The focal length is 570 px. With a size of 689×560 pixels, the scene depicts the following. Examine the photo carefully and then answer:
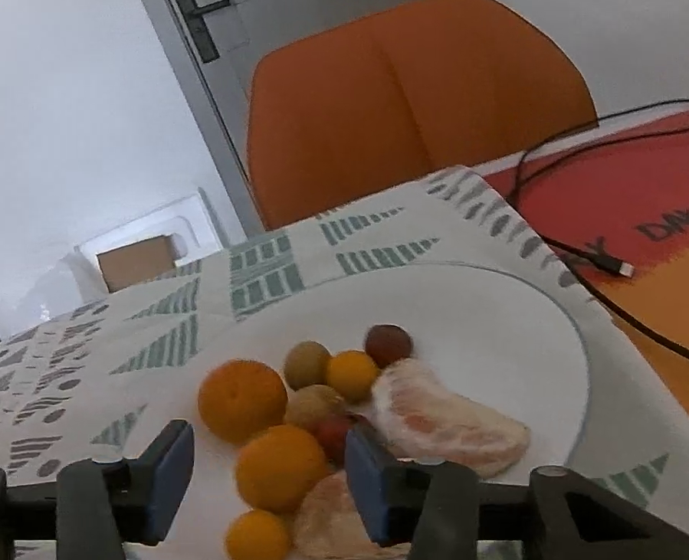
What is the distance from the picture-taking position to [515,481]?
0.194 m

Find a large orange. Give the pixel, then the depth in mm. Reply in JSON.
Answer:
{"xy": [243, 401], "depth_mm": 261}

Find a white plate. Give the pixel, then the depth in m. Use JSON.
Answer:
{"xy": [549, 313], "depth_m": 0.237}

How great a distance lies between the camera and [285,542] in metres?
0.199

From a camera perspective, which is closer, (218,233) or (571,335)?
(571,335)

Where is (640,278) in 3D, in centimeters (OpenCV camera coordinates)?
(17.3, -0.2, 30.1)

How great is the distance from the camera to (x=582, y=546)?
2.56 inches

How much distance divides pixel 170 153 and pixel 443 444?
162.2 centimetres

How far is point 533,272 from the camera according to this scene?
310 millimetres

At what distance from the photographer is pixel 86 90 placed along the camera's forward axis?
5.062 ft

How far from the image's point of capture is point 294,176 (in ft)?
2.352

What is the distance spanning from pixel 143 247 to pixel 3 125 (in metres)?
0.620

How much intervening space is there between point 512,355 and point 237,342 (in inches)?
5.79

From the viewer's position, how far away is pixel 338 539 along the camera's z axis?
0.195 meters

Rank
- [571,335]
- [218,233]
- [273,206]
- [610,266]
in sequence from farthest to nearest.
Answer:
[218,233] → [273,206] → [610,266] → [571,335]

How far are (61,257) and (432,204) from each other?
1.607 m

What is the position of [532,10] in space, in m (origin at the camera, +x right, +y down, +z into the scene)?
(0.465, -0.639, 1.213)

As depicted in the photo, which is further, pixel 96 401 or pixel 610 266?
pixel 96 401

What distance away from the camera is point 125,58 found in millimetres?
1524

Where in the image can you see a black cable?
(672, 344)
